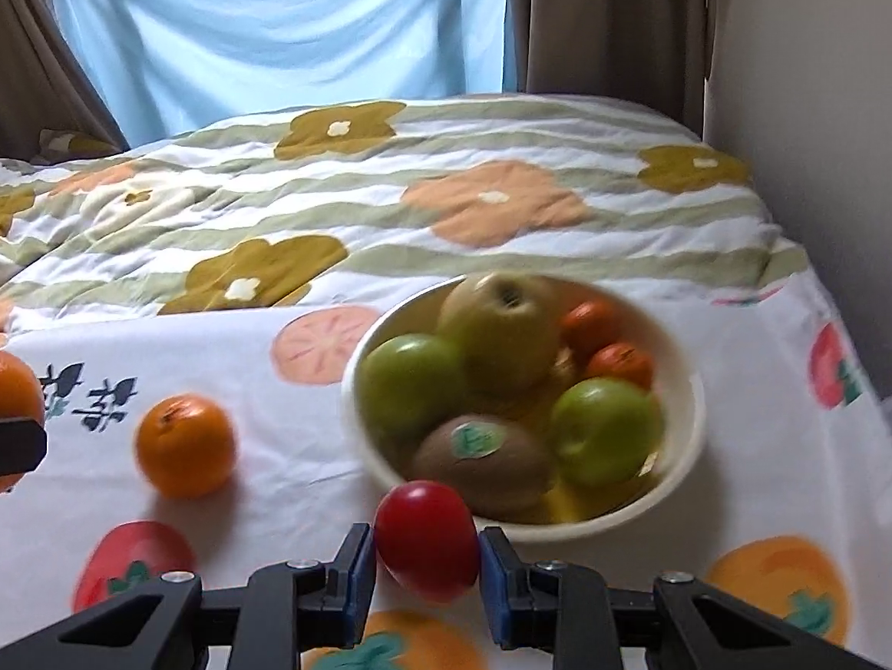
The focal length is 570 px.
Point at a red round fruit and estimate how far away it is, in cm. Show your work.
Location: (424, 526)
Opposite edges: (420, 481), (433, 601)
Size in the image = sqrt((433 - 420)^2 + (601 - 481)^2) = 121 px
True size ≈ 3.0 cm
Distance from the camera = focal length * true size / size in the image = 570 * 3.0 / 121 = 14.1 cm
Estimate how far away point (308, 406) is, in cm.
35.2
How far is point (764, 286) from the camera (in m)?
0.659
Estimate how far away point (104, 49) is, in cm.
127.0
